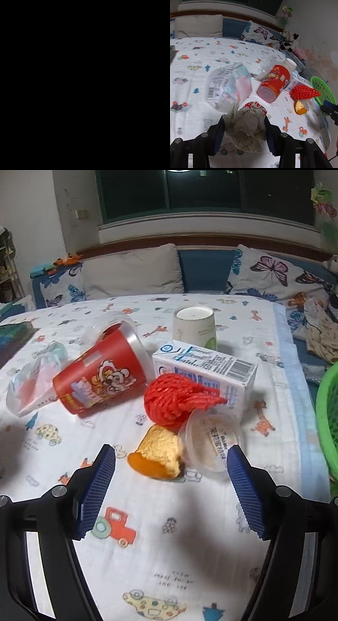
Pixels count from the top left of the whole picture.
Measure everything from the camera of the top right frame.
In camera coordinates, the red cup at (274, 83) has a depth of 235 mm.
Of point (201, 113) and the green basket at (322, 88), the one sitting further away is the green basket at (322, 88).
In this image, the depth of the crumpled paper wrapper at (246, 130) is roughly 88 mm.
The photo places the bedsheet at (183, 97) at a depth of 176 mm.
When point (197, 78) and point (188, 139) are compared by distance to the camera, the closer is point (188, 139).
The direct distance between point (270, 81) and the bedsheet at (183, 97) works out to 225 mm.
From the camera's viewpoint, the closer of point (247, 90) and point (297, 27) is point (247, 90).
